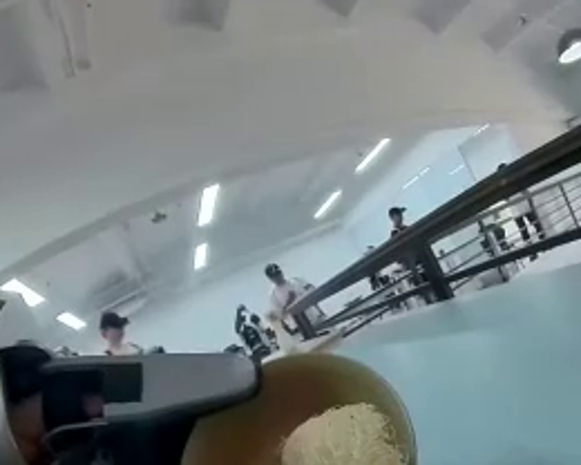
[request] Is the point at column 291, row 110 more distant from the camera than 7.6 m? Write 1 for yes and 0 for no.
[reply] 0
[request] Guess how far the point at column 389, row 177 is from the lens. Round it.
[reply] 7.3 m
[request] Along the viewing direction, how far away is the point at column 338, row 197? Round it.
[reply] 7.5 m
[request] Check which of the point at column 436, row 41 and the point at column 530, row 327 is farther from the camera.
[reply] The point at column 436, row 41
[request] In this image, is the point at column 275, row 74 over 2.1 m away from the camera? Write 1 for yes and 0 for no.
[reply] 1
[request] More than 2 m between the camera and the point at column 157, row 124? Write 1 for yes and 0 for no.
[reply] 1
